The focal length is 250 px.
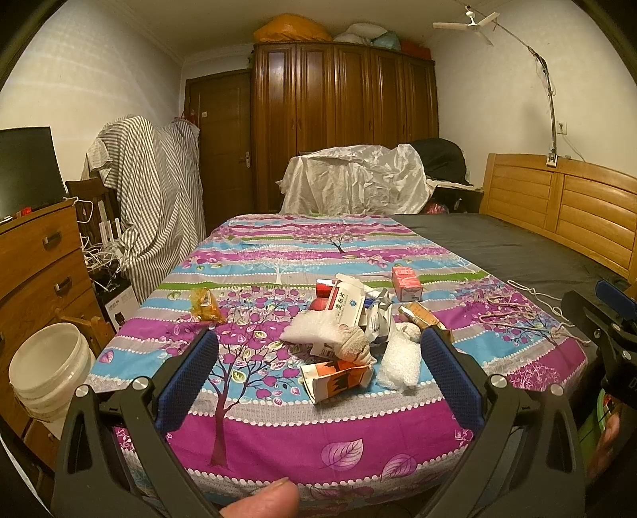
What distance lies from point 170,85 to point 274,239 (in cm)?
236.9

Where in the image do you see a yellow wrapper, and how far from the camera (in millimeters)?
(205,306), 385 millimeters

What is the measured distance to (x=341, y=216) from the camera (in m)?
1.29

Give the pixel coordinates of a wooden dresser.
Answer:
(36, 255)

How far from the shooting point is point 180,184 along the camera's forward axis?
60.58 inches

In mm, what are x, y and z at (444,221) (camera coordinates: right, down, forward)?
(711, -252, 1276)

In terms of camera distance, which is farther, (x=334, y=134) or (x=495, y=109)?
(x=334, y=134)

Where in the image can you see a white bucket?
(48, 367)

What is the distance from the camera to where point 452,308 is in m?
0.45

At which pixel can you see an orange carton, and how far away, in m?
(337, 381), 0.256 m

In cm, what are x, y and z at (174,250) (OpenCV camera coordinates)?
(-89.7, -9.1, 129.8)

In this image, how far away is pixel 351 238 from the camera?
36.09 inches

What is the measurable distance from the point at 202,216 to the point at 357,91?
186.2cm

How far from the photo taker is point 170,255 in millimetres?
1245

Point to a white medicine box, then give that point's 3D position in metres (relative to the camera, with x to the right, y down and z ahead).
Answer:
(346,305), at (0.036, 0.058, 0.347)

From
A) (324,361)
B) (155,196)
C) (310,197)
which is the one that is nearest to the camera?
(324,361)

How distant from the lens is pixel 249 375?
28.2cm

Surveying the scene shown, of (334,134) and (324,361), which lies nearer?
(324,361)

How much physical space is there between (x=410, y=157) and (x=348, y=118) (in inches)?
27.01

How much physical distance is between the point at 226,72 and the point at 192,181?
136.2 cm

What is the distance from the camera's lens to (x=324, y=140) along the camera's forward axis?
1.95 meters

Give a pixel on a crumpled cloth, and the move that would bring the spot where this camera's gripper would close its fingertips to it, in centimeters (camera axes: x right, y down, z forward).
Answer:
(354, 343), offset (4.3, 6.6, 17.3)

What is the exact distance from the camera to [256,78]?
1.67 metres
